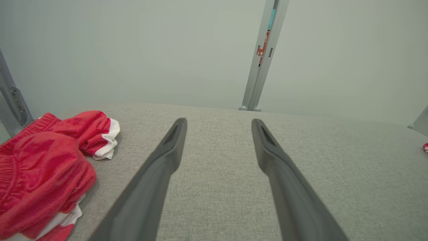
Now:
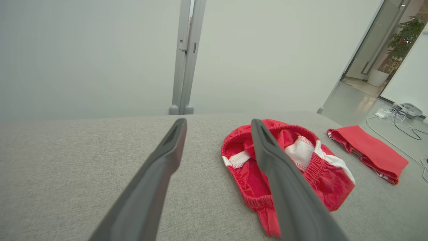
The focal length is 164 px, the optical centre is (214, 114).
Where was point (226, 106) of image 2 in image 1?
[294, 112]
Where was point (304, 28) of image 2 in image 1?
[394, 31]
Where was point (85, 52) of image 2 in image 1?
[180, 56]
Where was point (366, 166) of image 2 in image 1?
out of view
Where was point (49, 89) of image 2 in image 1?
[151, 84]
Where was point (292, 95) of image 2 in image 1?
[373, 107]
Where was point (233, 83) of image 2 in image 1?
[305, 89]
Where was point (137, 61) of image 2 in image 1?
[218, 64]
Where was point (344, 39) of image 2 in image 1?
out of view
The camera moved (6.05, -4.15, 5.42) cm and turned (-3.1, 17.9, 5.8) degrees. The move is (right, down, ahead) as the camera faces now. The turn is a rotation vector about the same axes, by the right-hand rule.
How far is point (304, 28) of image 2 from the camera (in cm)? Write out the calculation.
Same point in image 1: (394, 31)
Lens distortion: too large to triangulate
Depth ≈ 74.4 cm
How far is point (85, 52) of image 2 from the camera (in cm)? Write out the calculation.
Same point in image 1: (180, 56)
Lens distortion: too large to triangulate
Depth ≈ 48.8 cm
